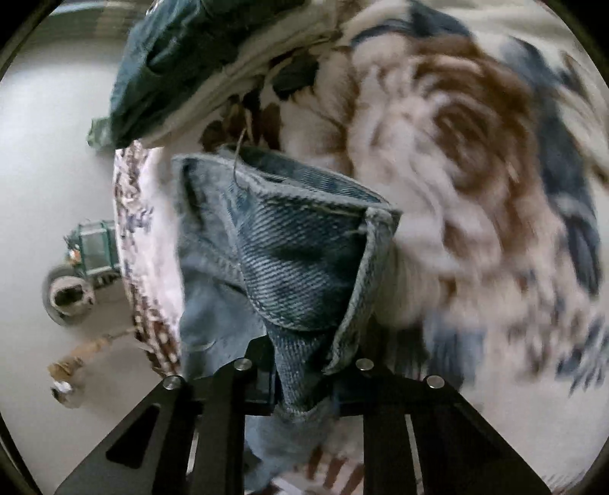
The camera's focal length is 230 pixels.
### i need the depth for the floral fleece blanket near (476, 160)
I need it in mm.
Approximately 96 mm.

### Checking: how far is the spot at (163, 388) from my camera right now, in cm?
About 6.4 cm.

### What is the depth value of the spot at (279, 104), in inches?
I'd say 6.6 in.

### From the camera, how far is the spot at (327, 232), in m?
Approximately 0.063 m.

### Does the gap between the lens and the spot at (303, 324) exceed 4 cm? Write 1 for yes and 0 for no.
1

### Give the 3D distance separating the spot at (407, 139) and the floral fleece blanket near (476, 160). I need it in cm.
That's roughly 4.5 cm.

